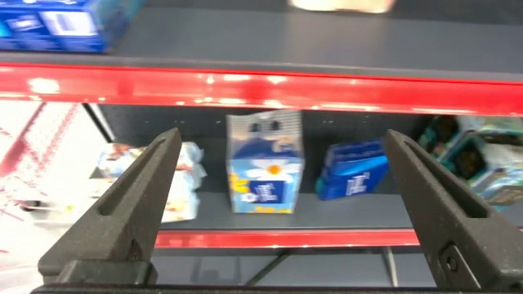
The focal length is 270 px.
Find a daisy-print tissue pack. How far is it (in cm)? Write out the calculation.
Pixel: (265, 162)
Opposite edges: (228, 162), (303, 162)
Size in the image = 303 - 228 = 75 px
Real size ~ 13.5 cm
Depth = focal length * real size / size in the image = 270 * 13.5 / 75 = 48.6 cm
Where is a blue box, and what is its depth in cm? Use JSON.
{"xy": [356, 163], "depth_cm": 56.6}
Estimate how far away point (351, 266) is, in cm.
94.3
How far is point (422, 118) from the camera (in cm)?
74.1
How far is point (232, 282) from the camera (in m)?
0.911
